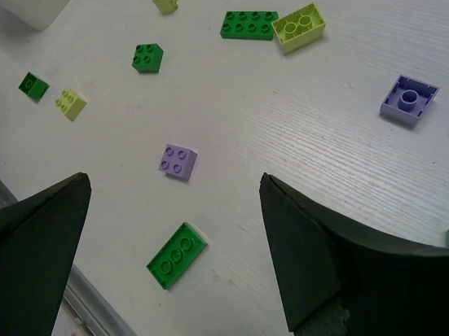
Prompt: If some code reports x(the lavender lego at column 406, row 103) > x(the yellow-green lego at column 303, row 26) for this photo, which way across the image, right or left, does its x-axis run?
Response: right

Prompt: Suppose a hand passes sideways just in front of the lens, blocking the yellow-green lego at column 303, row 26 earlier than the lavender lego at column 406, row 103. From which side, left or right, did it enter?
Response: left

